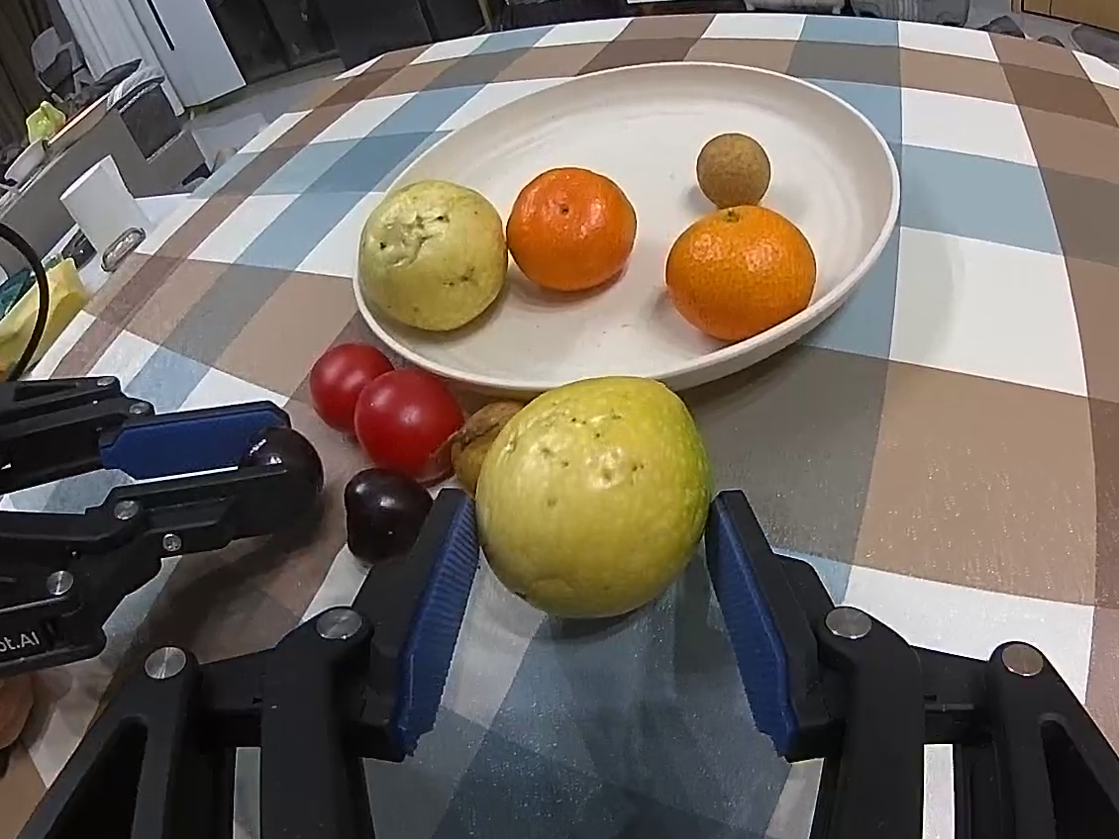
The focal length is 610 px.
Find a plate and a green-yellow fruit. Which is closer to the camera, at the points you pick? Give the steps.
Plate: at (637, 124), depth ≈ 26.8 cm
Green-yellow fruit: at (592, 499), depth ≈ 10.6 cm
Comparison: 10.6 < 26.8
Closer to the camera: green-yellow fruit
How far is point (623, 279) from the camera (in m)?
0.204
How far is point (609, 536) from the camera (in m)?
0.105
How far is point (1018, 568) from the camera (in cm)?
11.2
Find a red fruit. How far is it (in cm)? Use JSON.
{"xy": [345, 369], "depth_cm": 17.4}
